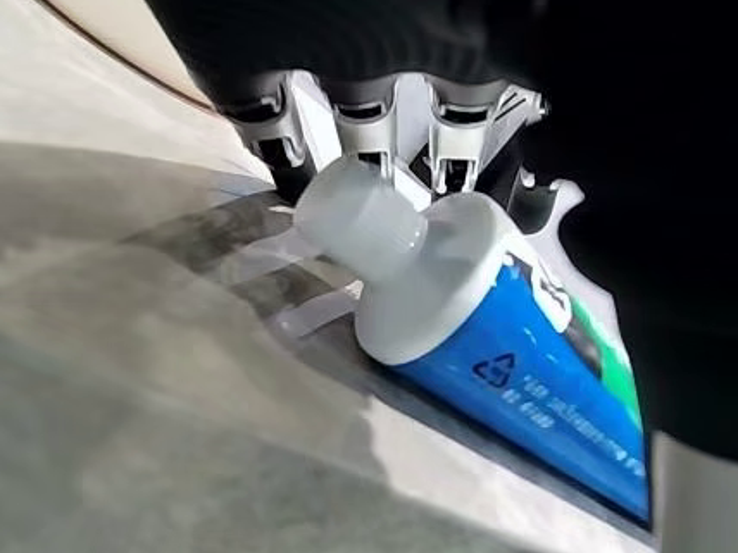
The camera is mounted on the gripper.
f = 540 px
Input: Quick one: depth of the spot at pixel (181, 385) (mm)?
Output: Around 112 mm.
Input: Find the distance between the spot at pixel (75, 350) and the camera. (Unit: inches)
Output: Around 4.1 in.
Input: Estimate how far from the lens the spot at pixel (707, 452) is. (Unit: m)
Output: Around 0.064 m.
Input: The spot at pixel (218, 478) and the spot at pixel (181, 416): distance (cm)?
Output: Around 1.6 cm.
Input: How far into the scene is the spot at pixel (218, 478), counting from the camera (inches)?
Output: Around 4.9 in.
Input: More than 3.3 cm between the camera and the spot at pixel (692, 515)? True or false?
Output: True.
